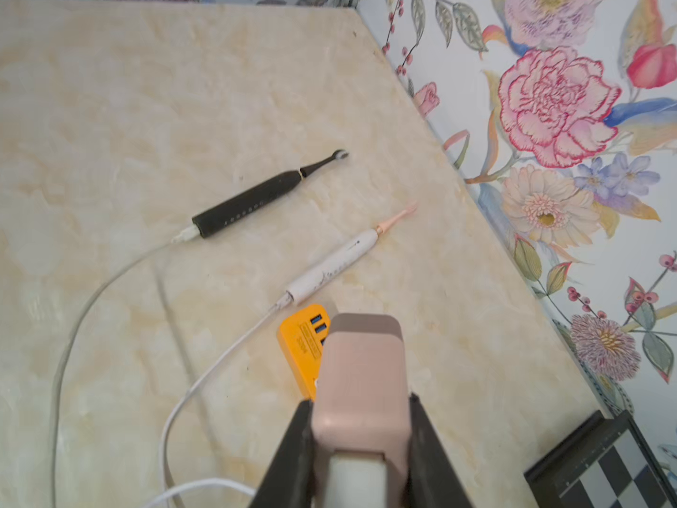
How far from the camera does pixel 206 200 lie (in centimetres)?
37.8

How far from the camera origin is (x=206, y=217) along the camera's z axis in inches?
13.53

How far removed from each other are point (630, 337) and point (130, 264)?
1.968 ft

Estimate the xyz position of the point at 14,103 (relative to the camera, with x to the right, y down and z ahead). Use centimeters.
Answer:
(-35.1, -15.3, 36.3)

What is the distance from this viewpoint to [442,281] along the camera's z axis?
1.387ft

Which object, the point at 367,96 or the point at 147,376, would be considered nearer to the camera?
the point at 147,376

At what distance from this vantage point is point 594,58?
339 millimetres

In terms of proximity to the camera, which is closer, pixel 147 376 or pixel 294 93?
pixel 147 376

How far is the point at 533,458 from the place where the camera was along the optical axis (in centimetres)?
36.4

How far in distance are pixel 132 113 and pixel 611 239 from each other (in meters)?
0.61

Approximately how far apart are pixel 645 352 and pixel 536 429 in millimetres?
173

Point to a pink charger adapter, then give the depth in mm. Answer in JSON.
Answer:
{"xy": [360, 366], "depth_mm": 84}

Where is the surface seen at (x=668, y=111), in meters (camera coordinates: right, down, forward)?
(0.340, -0.136, 0.303)

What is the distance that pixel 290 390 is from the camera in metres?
0.32

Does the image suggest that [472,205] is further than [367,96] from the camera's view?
No

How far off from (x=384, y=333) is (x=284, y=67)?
20.23 inches

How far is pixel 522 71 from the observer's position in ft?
1.33

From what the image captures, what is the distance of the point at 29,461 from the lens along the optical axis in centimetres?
25.9
